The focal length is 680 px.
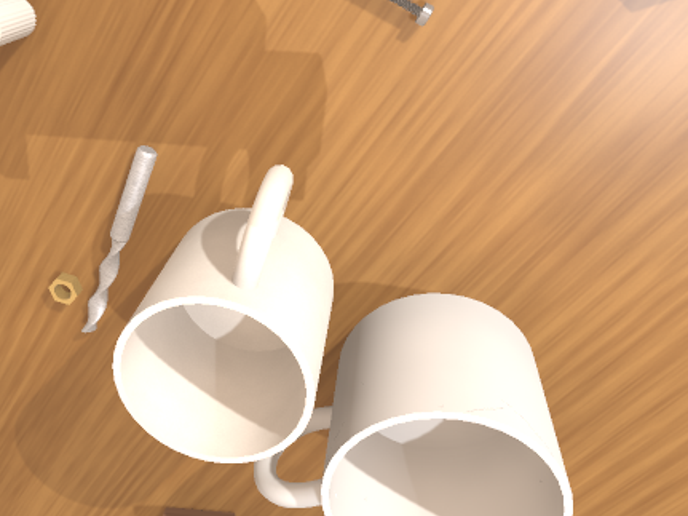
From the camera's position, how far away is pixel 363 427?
0.801 ft

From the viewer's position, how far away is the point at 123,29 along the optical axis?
0.858ft

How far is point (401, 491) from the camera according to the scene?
1.032 feet

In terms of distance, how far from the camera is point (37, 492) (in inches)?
15.35

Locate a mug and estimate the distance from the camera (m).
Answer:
(225, 355), 0.316 m

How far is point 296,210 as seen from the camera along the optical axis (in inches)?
11.51

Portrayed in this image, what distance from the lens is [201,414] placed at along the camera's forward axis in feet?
0.91

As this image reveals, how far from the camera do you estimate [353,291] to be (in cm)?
30.9

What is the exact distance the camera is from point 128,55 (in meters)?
0.27
